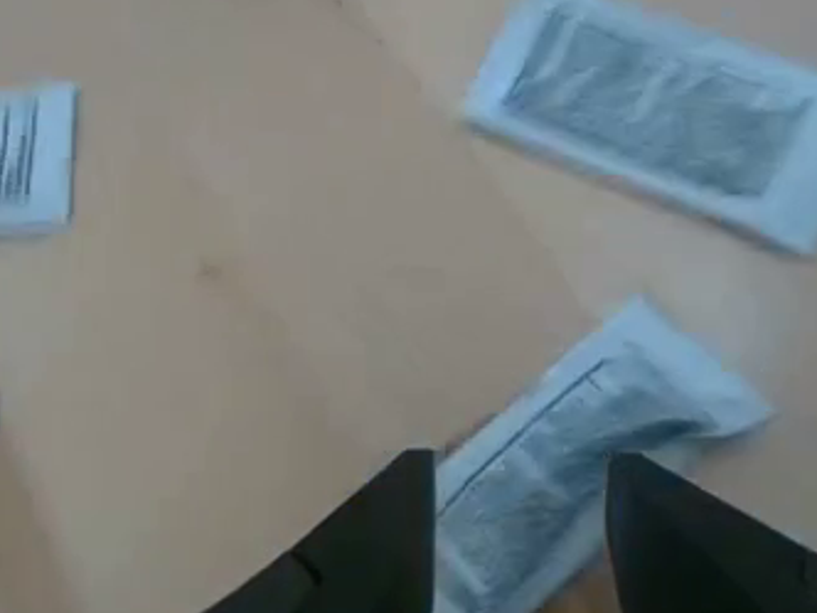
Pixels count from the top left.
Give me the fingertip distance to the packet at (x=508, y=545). approx 1.7 cm
